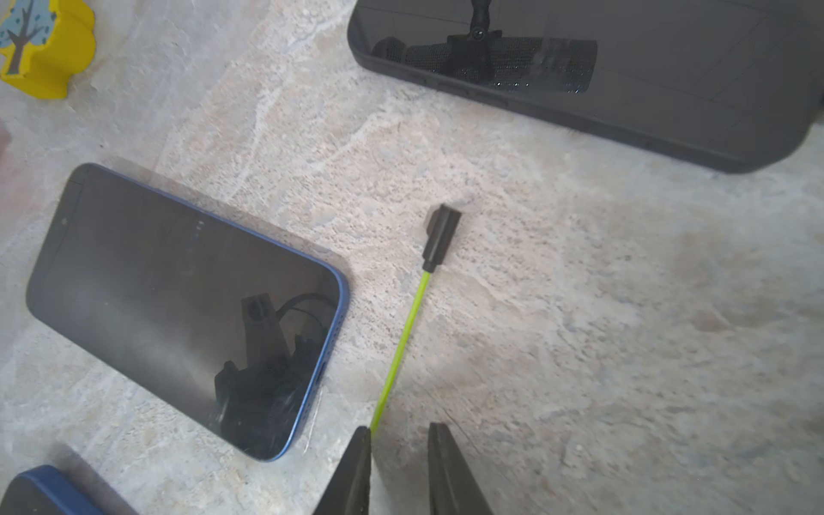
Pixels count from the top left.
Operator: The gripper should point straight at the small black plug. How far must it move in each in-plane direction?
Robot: right by 15 mm, up by 58 mm
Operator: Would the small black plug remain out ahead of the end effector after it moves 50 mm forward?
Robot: no
